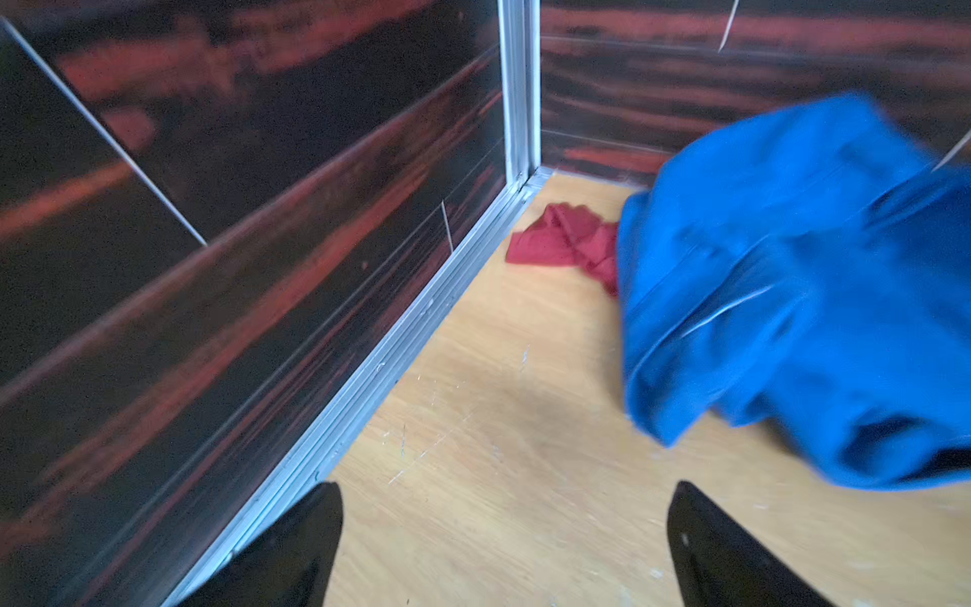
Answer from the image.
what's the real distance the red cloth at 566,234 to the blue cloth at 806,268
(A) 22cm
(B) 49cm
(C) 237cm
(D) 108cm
A
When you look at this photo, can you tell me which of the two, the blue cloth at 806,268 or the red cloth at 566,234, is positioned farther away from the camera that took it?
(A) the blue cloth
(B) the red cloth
B
